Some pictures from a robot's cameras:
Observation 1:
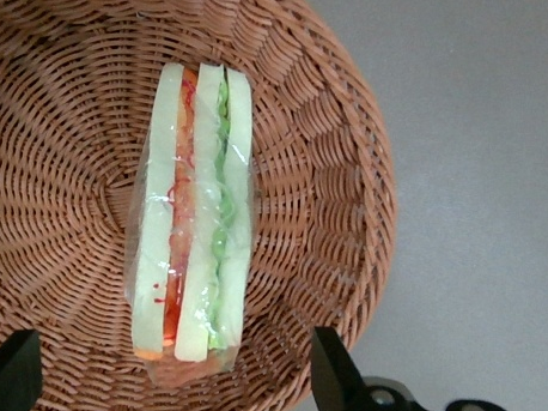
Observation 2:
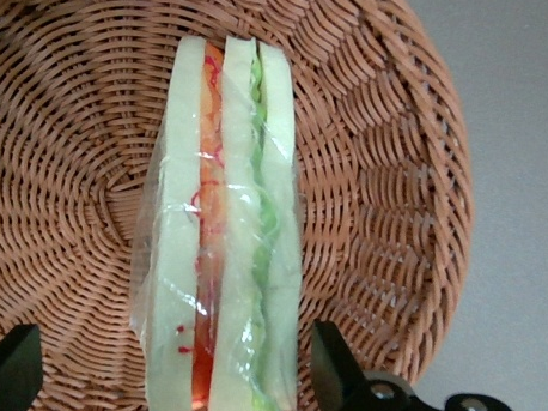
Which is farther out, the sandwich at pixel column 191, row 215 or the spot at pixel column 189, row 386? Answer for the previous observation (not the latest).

The spot at pixel column 189, row 386

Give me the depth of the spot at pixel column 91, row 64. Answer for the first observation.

0.257 meters

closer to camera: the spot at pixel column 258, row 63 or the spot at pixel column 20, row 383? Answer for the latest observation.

The spot at pixel column 20, row 383

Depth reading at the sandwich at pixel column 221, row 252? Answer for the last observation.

0.145 meters

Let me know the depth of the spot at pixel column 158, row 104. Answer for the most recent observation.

0.217 meters

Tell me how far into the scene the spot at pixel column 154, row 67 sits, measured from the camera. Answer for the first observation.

0.257 meters

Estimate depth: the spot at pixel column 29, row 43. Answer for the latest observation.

0.208 meters

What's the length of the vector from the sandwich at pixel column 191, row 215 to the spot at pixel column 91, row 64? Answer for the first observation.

0.124 meters

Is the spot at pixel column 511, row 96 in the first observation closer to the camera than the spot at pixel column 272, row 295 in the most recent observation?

No

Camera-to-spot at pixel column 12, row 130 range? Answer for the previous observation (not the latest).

0.266 meters

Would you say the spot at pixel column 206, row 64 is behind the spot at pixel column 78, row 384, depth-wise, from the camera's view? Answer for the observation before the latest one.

No

